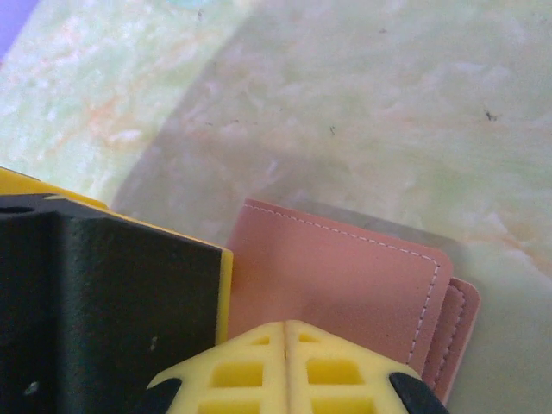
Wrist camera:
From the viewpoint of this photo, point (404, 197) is 4 in away.
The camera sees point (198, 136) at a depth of 7 in.
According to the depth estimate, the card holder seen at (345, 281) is 4 in from the camera.
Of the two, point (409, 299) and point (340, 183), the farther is point (340, 183).
